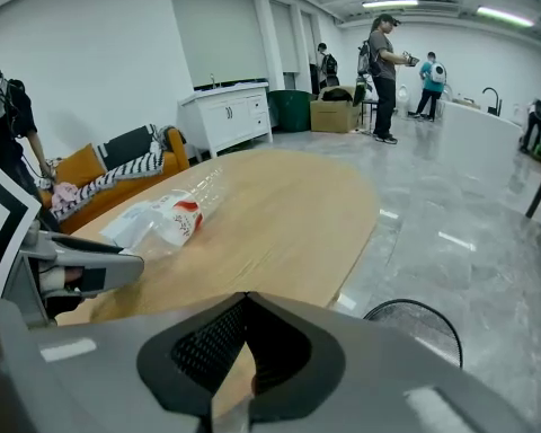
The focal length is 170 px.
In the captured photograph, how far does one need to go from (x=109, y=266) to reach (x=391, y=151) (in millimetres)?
2137

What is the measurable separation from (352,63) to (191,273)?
234.53 inches

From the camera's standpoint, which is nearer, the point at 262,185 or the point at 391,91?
the point at 262,185

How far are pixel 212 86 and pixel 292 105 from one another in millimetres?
1189

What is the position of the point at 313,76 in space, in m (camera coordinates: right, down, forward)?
(1.057, -3.121, 3.163)

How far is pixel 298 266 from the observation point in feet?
0.578

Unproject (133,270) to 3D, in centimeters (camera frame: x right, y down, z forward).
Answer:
(-13.6, 5.6, 13.6)

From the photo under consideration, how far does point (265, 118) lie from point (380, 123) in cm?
146.2

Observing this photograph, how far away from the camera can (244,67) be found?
6.971 ft

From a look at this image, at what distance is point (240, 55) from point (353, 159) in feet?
7.650

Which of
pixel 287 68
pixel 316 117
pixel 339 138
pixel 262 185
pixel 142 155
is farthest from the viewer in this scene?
pixel 287 68

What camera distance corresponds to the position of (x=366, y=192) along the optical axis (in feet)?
0.875

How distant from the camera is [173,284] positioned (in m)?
0.167

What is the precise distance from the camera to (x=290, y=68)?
9.110ft

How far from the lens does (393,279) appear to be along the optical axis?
1.893 ft

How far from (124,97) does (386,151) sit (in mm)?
2763

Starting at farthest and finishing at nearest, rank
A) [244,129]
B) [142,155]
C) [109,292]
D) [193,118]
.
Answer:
[244,129] → [193,118] → [142,155] → [109,292]

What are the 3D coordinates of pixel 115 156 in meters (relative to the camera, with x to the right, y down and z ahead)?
(-1.528, -0.601, 1.240)

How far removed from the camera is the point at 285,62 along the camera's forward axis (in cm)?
265.1

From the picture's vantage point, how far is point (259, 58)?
2238mm

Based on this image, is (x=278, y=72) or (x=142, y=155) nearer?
(x=142, y=155)

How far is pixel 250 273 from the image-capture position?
175 millimetres
